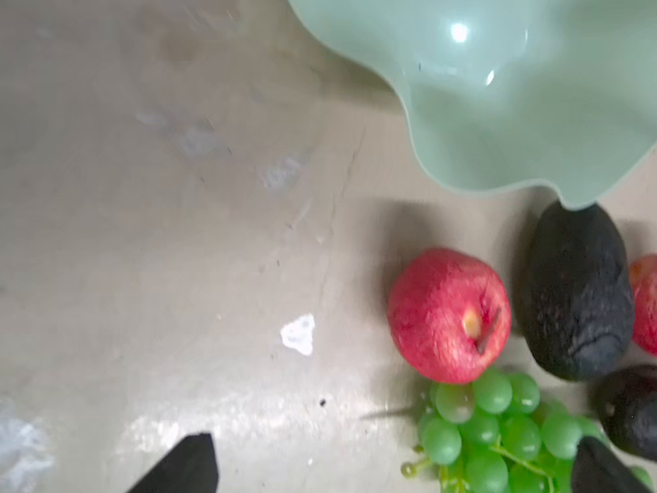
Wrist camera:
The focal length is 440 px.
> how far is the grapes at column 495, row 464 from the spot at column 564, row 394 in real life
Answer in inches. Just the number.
4.1
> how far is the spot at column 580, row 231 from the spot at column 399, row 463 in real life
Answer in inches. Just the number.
5.8
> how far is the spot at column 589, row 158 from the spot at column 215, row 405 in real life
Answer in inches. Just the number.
7.9
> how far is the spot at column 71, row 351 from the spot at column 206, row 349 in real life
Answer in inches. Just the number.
1.9
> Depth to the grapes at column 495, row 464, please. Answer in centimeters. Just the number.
19.8
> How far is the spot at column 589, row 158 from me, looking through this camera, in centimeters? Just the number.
19.5
